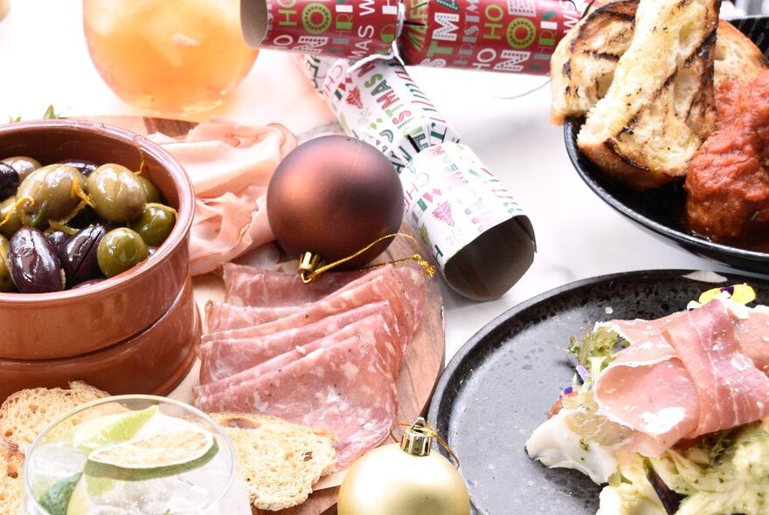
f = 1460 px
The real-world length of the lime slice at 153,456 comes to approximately five centimetres.
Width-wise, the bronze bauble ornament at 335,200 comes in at six centimetres.
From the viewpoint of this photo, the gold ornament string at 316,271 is sixty-eight centimetres away.
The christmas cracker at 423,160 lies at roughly seventy-two centimetres from the camera.
